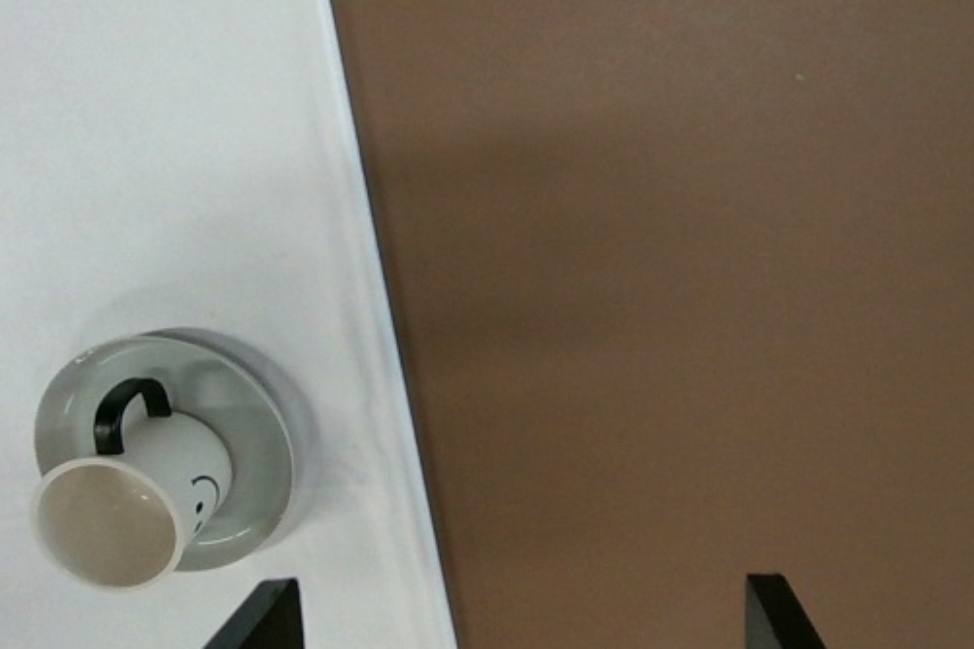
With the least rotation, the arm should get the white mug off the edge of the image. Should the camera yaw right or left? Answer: Right.
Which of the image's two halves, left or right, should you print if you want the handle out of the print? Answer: Right.
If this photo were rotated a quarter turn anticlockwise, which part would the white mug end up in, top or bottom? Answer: Bottom.
